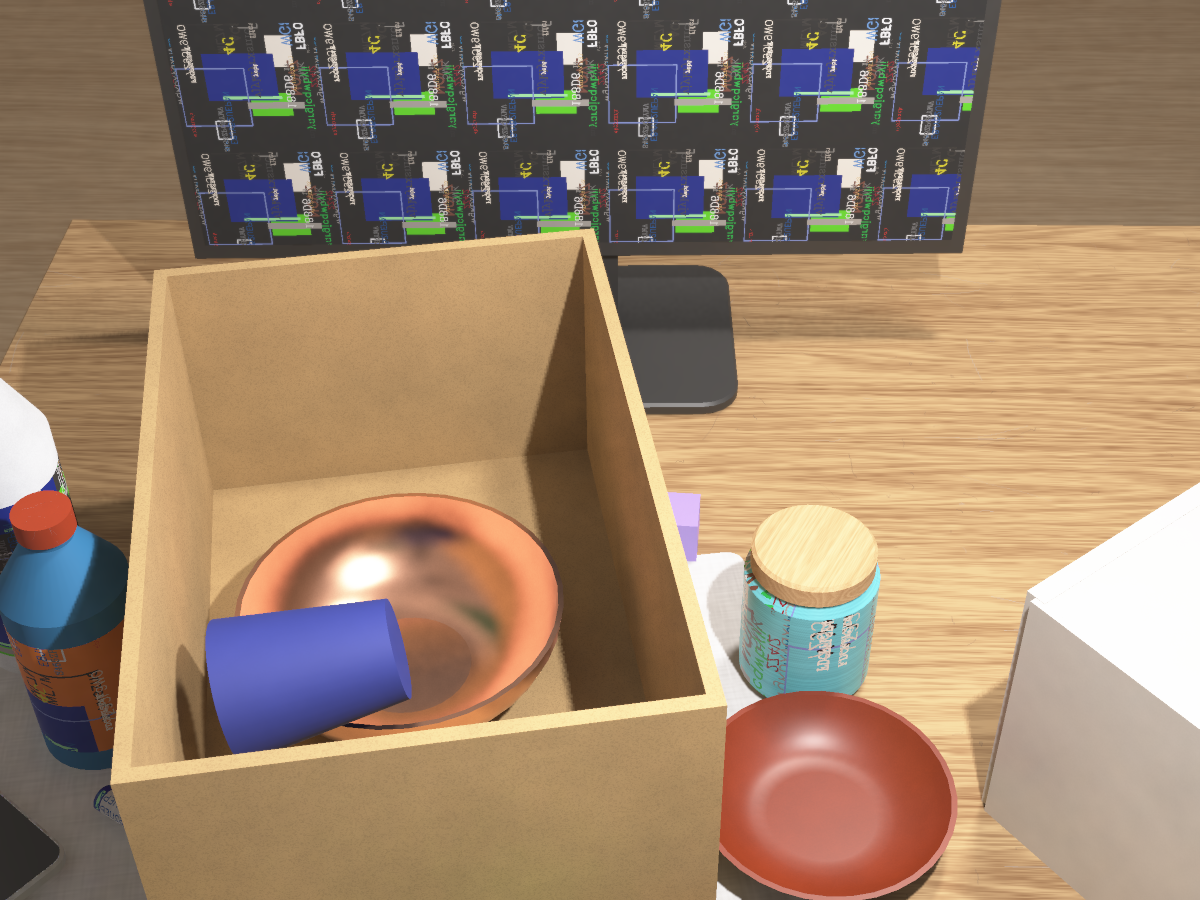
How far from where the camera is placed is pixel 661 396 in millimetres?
1136

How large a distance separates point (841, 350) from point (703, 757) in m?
0.52

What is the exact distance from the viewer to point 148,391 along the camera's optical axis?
88.6cm

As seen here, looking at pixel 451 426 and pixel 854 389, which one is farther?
pixel 854 389

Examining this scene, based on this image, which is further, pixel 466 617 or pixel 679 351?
pixel 679 351

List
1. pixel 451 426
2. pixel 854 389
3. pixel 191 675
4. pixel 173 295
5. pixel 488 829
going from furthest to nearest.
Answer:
1. pixel 854 389
2. pixel 451 426
3. pixel 173 295
4. pixel 191 675
5. pixel 488 829

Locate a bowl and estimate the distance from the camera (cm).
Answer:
(439, 593), 99.2 cm

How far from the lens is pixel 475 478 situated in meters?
1.08

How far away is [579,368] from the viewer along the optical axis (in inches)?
41.69

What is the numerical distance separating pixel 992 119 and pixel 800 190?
6.566 ft

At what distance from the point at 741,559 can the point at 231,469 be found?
33.1 centimetres

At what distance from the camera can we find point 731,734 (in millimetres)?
895

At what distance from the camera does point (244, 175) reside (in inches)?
43.58

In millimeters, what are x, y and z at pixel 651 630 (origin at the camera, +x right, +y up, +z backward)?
(27, -95, -879)

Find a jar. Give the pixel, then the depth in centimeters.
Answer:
(808, 602), 87.8 centimeters

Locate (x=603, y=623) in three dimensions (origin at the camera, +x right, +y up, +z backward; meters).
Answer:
(0.002, -0.102, -0.983)

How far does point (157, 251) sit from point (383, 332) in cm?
36.0

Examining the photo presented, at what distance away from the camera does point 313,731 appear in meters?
0.82

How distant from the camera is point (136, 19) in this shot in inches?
131.01
